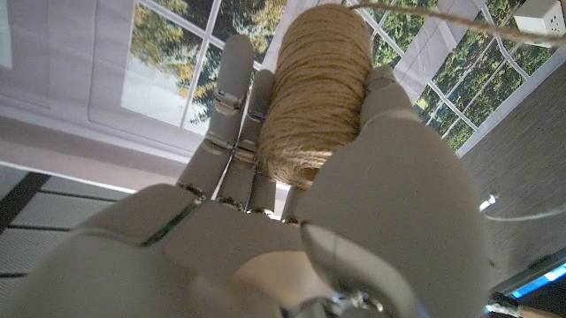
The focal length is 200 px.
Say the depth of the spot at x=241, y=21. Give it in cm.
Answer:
38.8
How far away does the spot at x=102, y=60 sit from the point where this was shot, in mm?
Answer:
366
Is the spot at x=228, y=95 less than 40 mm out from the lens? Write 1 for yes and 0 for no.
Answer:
0
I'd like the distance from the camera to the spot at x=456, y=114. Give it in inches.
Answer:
28.6
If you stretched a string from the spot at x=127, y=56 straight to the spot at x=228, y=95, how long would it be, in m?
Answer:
0.420
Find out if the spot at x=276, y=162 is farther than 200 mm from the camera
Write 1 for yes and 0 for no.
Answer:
0
